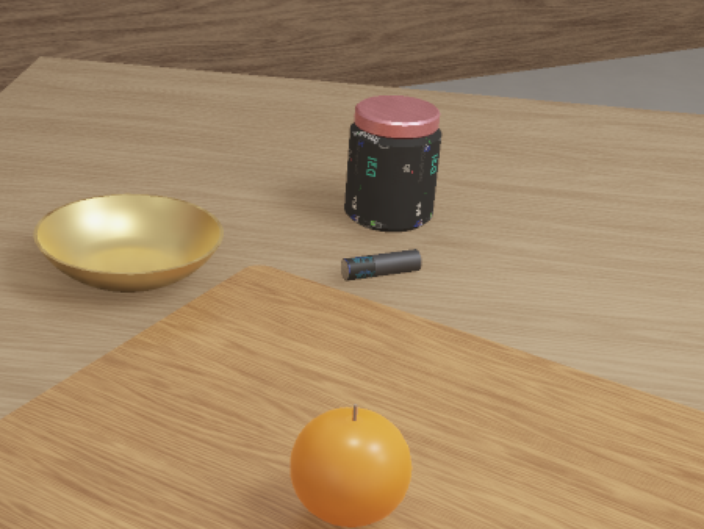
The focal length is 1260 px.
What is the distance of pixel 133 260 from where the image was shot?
40.45 inches

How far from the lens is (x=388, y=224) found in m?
1.108

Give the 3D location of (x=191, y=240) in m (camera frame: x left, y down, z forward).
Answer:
(0.133, -0.020, 1.042)

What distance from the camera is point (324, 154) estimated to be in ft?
4.187

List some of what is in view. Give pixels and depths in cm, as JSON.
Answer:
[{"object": "bowl", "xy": [129, 240], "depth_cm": 105.5}, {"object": "battery", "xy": [380, 265], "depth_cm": 102.8}, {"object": "jar", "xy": [393, 163], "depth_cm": 108.3}]

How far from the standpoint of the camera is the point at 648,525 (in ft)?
2.509

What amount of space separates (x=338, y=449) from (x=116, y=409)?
0.197m

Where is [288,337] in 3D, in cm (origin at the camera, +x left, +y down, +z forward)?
(4.7, 5.4, 93.8)

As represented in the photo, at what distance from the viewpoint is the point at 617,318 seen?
100.1 cm

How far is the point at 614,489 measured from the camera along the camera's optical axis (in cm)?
79.5

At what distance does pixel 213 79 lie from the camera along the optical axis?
4.812ft

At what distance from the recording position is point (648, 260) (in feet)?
3.609
